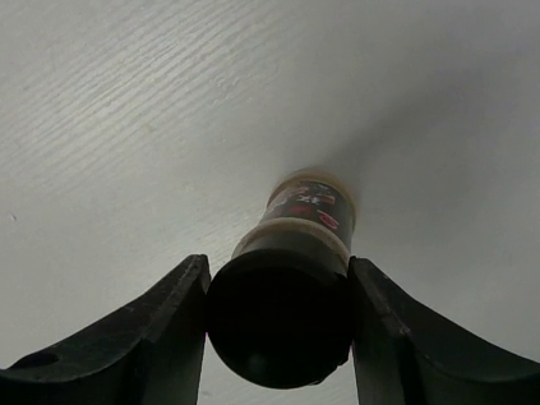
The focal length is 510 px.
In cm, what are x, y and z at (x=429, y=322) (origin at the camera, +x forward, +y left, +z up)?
(9.2, -3.0, -2.2)

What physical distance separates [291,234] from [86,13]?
0.458ft

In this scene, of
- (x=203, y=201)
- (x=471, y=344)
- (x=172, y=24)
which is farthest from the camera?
(x=203, y=201)

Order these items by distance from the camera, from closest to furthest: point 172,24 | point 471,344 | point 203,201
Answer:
point 471,344 < point 172,24 < point 203,201

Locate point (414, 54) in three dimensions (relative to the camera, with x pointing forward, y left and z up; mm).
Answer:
(210, -61, 63)

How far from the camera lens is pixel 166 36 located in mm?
213

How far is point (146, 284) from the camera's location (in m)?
0.246

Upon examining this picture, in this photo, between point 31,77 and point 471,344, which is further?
point 31,77

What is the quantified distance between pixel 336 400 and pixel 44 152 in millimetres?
188

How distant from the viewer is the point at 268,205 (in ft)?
0.717

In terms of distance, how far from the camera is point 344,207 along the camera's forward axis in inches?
8.21

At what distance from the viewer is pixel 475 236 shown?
0.761 feet

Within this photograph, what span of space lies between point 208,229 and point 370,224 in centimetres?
7.5

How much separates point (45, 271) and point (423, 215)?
18.3 cm

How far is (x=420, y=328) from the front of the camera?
89 mm

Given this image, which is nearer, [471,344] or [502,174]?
[471,344]

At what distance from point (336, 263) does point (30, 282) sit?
176 mm

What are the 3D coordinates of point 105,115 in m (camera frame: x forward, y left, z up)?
(0.224, 0.073, 0.039)

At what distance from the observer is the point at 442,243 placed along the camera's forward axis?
233mm

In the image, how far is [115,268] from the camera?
0.802ft

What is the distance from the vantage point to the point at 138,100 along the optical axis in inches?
8.71

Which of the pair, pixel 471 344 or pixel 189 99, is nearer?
pixel 471 344

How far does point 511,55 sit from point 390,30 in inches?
2.07
